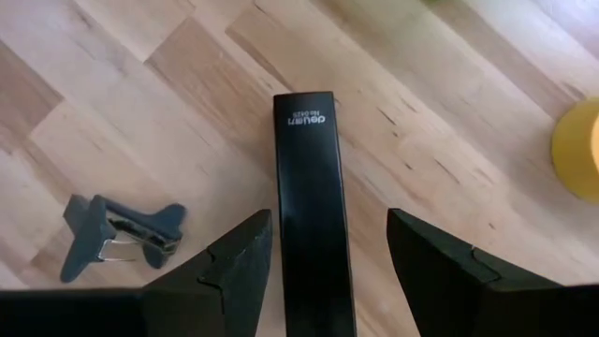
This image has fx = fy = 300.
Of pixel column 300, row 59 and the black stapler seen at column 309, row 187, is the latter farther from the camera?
no
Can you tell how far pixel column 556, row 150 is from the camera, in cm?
16.8 cm
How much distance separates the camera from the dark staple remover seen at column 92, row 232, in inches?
4.9 in
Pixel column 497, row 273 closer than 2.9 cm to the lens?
no
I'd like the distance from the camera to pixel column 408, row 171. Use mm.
169 mm
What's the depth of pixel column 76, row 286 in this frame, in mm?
171 mm
